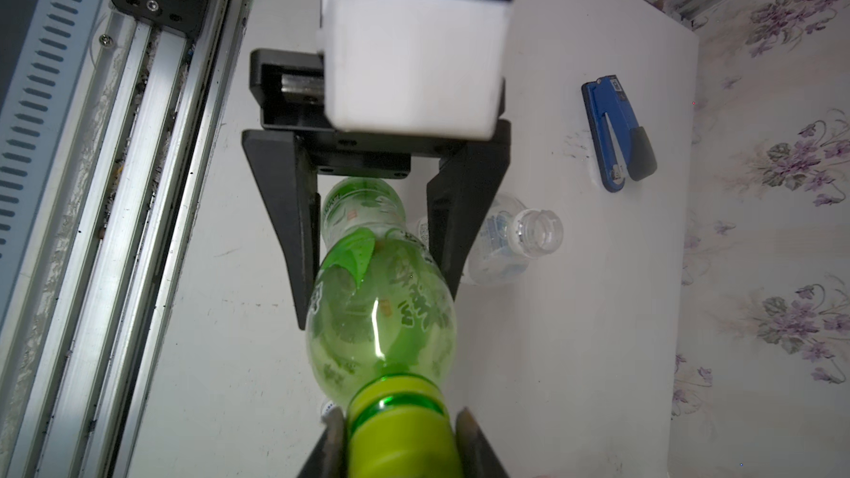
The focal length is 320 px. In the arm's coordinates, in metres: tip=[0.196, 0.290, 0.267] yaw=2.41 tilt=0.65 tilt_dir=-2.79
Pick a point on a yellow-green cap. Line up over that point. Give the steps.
Yellow-green cap: at (403, 464)
Going straight down, the gripper lands at: (398, 430)
Offset right in the picture ≈ -0.007 m
Offset up in the picture ≈ 0.003 m
Picture right, in the arm's axes = (cos(yaw), sin(yaw)) = (cos(2.41), sin(2.41)) = (-0.744, 0.668)
Picture up, in the arm's axes = (-sin(yaw), cos(yaw)) = (-0.668, -0.744)
Move = offset right × picture right + offset up × picture up = -0.007 × (-0.744, 0.668) + 0.003 × (-0.668, -0.744) = (0.003, -0.007) m
New position = tip + move = (0.196, 0.290) + (0.003, -0.007) = (0.199, 0.283) m
Length of the move = √(0.003² + (-0.007)²) = 0.008 m
Already lined up (within 0.02 m)? 0.008 < 0.02, so yes
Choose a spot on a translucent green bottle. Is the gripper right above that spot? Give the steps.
Translucent green bottle: at (381, 310)
Going straight down, the gripper lands at: (398, 430)
Offset right in the picture ≈ -0.005 m
Offset up in the picture ≈ 0.032 m
Picture right, in the arm's axes = (cos(yaw), sin(yaw)) = (cos(2.41), sin(2.41)) = (-0.744, 0.668)
Picture up, in the arm's axes = (-sin(yaw), cos(yaw)) = (-0.668, -0.744)
Move = offset right × picture right + offset up × picture up = -0.005 × (-0.744, 0.668) + 0.032 × (-0.668, -0.744) = (-0.018, -0.027) m
New position = tip + move = (0.196, 0.290) + (-0.018, -0.027) = (0.178, 0.263) m
Length of the move = √((-0.018)² + (-0.027)²) = 0.032 m
Lined up (within 0.02 m)? 0.032 ≥ 0.02, so no
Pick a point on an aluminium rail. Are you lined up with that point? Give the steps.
Aluminium rail: at (97, 240)
Going straight down, the gripper lands at: (398, 430)
Offset right in the picture ≈ -0.195 m
Offset up in the picture ≈ 0.074 m
Picture right, in the arm's axes = (cos(yaw), sin(yaw)) = (cos(2.41), sin(2.41)) = (-0.744, 0.668)
Picture up, in the arm's axes = (-sin(yaw), cos(yaw)) = (-0.668, -0.744)
Move = offset right × picture right + offset up × picture up = -0.195 × (-0.744, 0.668) + 0.074 × (-0.668, -0.744) = (0.096, -0.185) m
New position = tip + move = (0.196, 0.290) + (0.096, -0.185) = (0.292, 0.105) m
Length of the move = √(0.096² + (-0.185)²) = 0.208 m
Lined up (within 0.02 m)? 0.208 ≥ 0.02, so no
